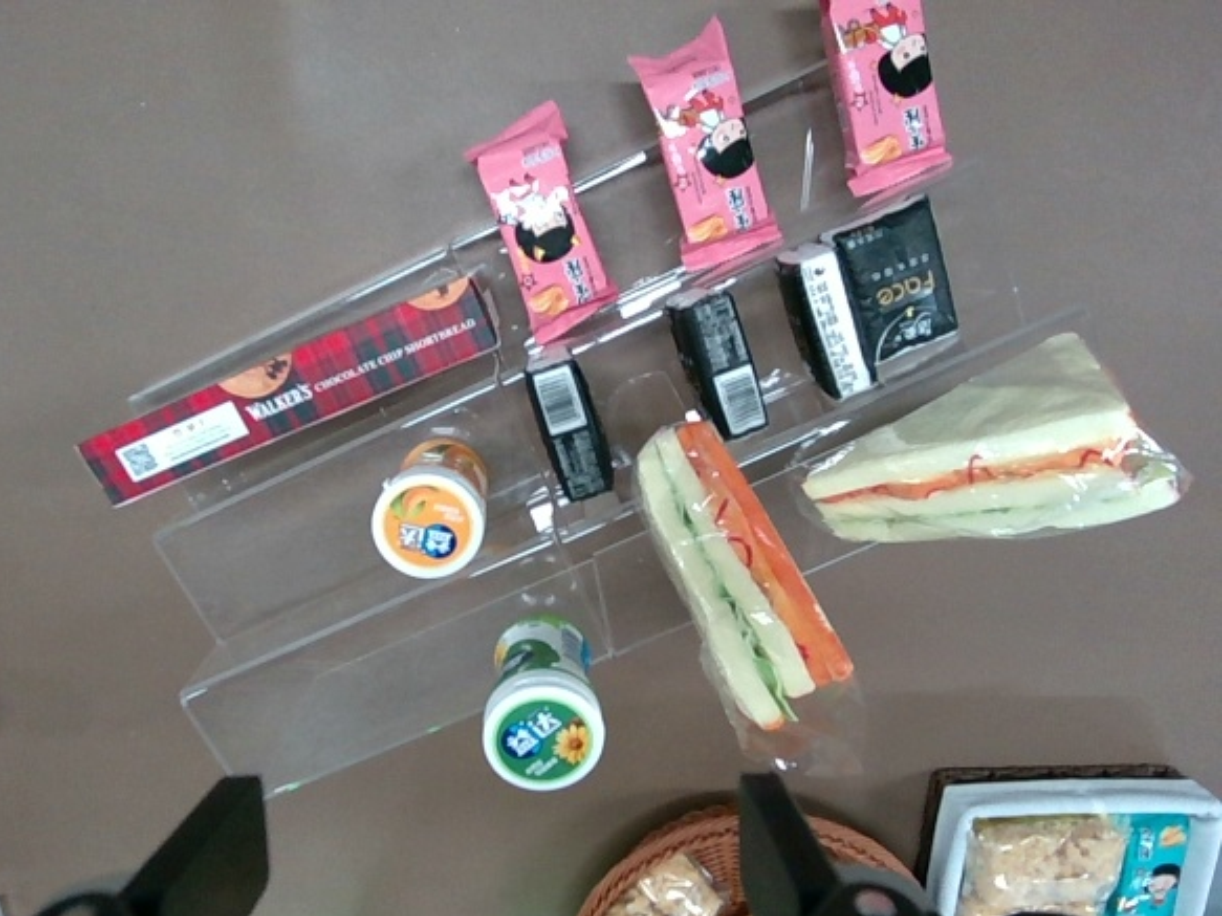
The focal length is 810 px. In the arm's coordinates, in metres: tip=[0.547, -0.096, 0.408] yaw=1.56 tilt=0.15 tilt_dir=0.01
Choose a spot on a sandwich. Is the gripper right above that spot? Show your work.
Sandwich: pixel (1034, 449)
Spot straight below the gripper: (545, 415)
Error right in the image ≈ 0.204 m
Error up in the image ≈ 0.021 m (as if seen from straight overhead; perspective puts the point's pixel below the landing spot)
Image right, in the arm's axes = (cos(yaw), sin(yaw)) = (cos(1.56), sin(1.56)) = (0.011, 1.000)
Image up, in the arm's axes = (-sin(yaw), cos(yaw)) = (-1.000, 0.011)
Move = error right × image right + error up × image up = 0.204 × (0.011, 1.000) + 0.021 × (-1.000, 0.011) = (-0.019, 0.204) m
New position = tip + move = (0.547, -0.096) + (-0.019, 0.204) = (0.528, 0.108) m
Length of the move = √((-0.019)² + 0.204²) = 0.205 m
Lined up (within 0.02 m)? 0.205 ≥ 0.02, so no
